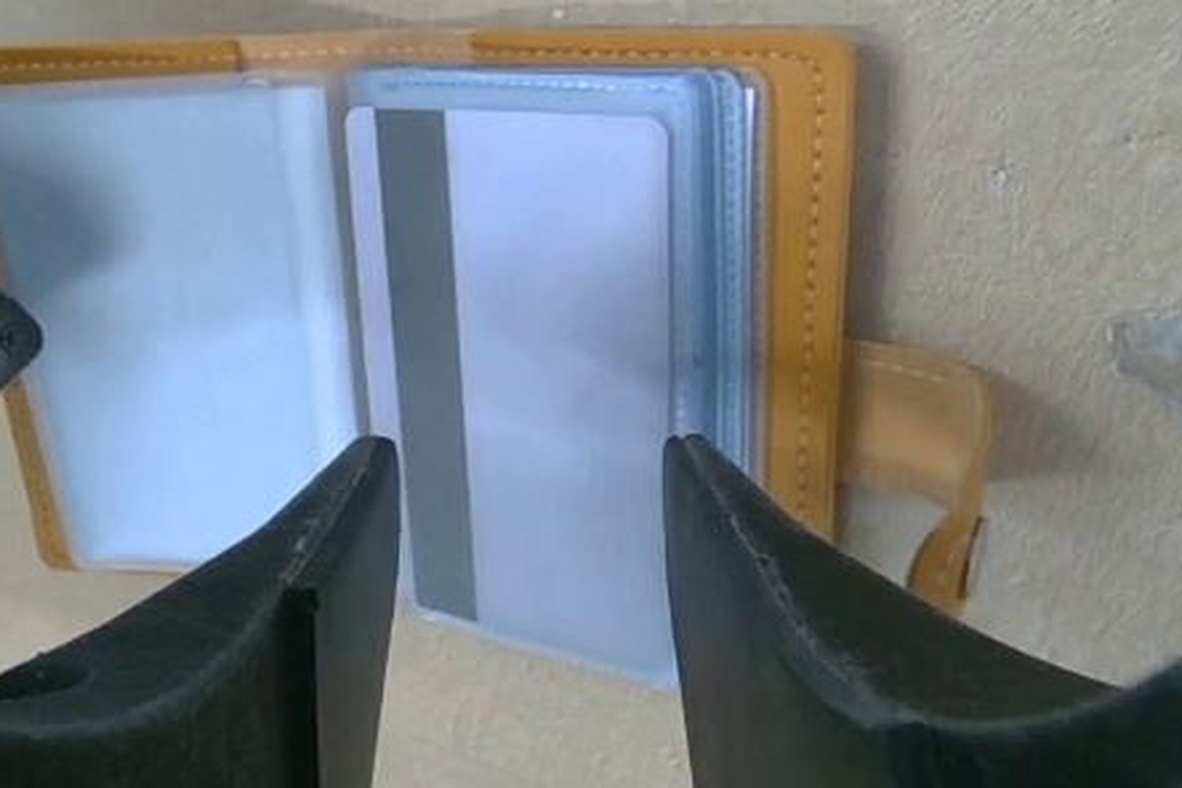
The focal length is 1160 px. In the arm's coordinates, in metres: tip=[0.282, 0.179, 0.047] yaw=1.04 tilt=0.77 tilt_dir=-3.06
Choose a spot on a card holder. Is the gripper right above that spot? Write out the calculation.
Card holder: pixel (169, 161)
Where the gripper would land: (609, 402)
Error right in the image ≈ -0.073 m
Error up in the image ≈ 0.031 m
Image right, in the arm's axes = (cos(yaw), sin(yaw)) = (cos(1.04), sin(1.04)) = (0.506, 0.862)
Image up, in the arm's axes = (-sin(yaw), cos(yaw)) = (-0.862, 0.506)
Move = error right × image right + error up × image up = -0.073 × (0.506, 0.862) + 0.031 × (-0.862, 0.506) = (-0.064, -0.047) m
New position = tip + move = (0.282, 0.179) + (-0.064, -0.047) = (0.218, 0.132) m
Distance to move = √((-0.064)² + (-0.047)²) = 0.079 m
Lined up (within 0.02 m)? 0.079 ≥ 0.02, so no
